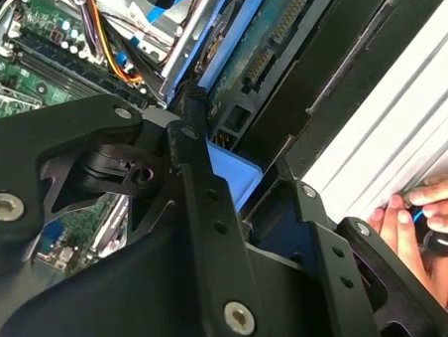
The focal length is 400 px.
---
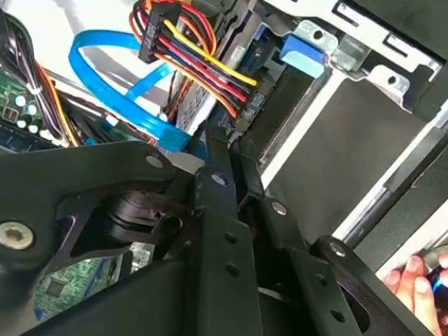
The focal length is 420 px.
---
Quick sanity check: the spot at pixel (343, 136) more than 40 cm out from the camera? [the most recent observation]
no
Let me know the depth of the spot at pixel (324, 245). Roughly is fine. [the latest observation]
12 cm
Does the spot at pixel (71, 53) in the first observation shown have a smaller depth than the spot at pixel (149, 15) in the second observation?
no
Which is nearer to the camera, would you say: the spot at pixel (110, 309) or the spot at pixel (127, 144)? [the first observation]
the spot at pixel (110, 309)
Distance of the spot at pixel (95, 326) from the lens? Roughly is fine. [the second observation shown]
6 cm
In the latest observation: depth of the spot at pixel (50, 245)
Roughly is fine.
7 cm
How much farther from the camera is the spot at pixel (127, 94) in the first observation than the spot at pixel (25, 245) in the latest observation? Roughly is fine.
30 cm
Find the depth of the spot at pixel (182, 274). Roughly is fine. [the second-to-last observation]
7 cm
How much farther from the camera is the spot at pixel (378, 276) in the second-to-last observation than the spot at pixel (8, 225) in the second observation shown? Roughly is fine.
4 cm
